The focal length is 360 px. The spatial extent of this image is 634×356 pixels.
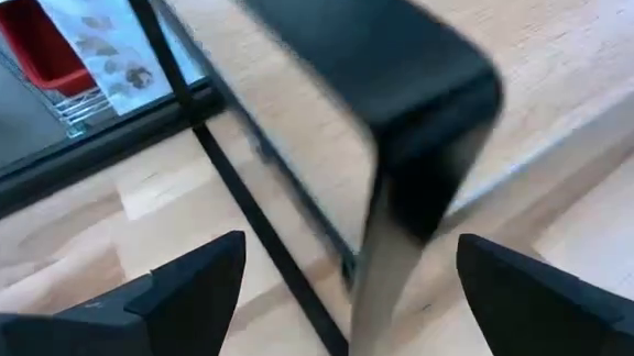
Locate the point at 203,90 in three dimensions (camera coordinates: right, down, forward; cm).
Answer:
(-8.9, -6.9, 28.2)

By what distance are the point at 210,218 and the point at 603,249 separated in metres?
0.240

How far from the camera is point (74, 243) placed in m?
0.234

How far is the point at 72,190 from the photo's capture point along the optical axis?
258mm

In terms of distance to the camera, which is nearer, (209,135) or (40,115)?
(209,135)

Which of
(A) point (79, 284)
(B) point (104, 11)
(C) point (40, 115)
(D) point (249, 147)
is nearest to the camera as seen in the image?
(A) point (79, 284)

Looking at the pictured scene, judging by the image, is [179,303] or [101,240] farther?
[101,240]

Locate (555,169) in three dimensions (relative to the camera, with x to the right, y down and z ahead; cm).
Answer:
(15.9, -0.6, 23.5)

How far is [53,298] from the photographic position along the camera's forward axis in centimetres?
21.3

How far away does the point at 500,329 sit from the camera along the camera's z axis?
0.084 meters

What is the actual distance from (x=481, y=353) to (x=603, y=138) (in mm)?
178

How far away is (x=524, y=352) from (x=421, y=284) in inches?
5.00

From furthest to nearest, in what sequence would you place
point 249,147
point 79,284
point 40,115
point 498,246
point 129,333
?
point 40,115 > point 249,147 > point 79,284 > point 498,246 > point 129,333

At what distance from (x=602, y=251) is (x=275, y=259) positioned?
19.1 centimetres

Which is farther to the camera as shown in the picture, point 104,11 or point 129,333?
point 104,11

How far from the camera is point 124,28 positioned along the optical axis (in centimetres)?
102.5

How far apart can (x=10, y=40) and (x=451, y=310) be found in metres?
1.344

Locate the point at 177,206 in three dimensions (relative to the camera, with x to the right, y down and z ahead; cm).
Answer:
(-9.5, 1.9, 24.4)

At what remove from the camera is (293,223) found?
22.9 centimetres

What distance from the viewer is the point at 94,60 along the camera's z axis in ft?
3.409

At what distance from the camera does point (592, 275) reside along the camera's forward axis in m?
0.194

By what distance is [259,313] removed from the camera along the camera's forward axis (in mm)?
199

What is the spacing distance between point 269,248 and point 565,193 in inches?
7.53
